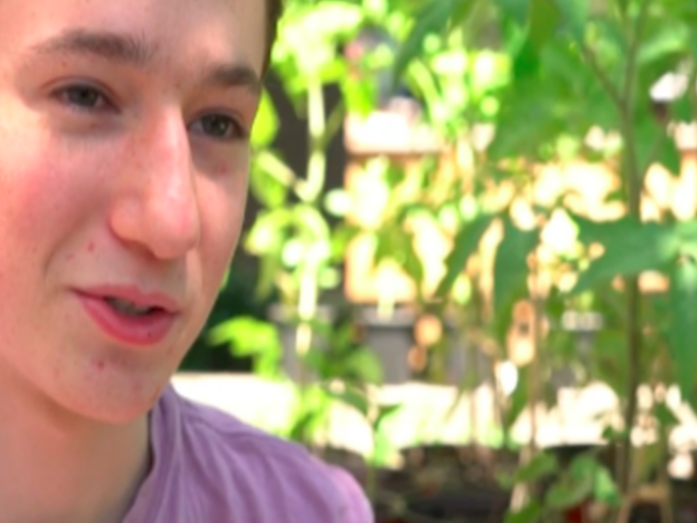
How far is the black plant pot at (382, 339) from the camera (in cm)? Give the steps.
Endpoints: (397, 305), (397, 383)
Physical size ≈ 27.9 cm
Size in the image = 383 − 305 = 78 px
Focal length ≈ 1460 px
Distance = focal length × physical size / size in the image = 1460 × 27.9 / 78 = 522.2 cm
